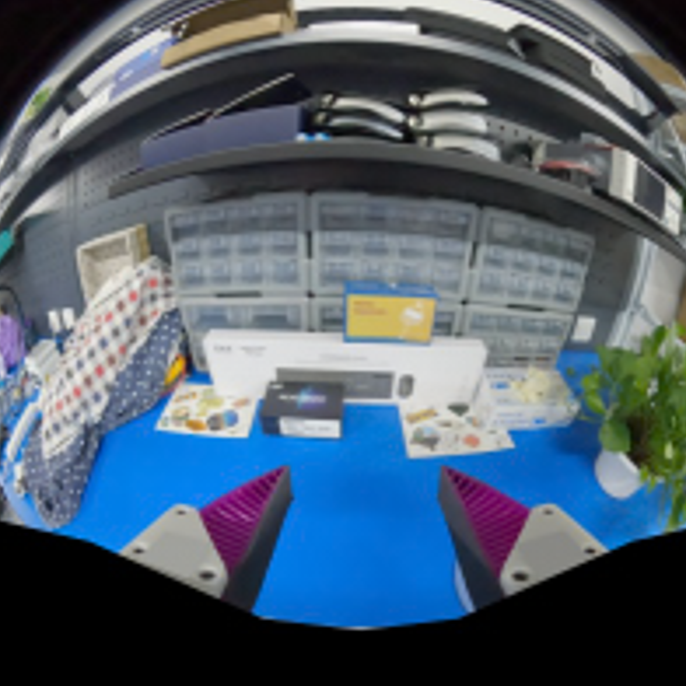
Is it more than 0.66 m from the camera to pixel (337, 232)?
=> No
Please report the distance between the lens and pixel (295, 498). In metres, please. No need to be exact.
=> 0.42
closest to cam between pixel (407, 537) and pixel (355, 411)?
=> pixel (407, 537)
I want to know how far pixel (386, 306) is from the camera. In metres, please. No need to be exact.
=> 0.49
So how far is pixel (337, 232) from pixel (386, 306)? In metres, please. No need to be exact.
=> 0.15
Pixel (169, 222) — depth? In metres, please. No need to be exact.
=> 0.48
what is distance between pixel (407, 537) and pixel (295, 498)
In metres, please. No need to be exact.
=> 0.18
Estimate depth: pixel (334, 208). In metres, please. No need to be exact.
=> 0.46
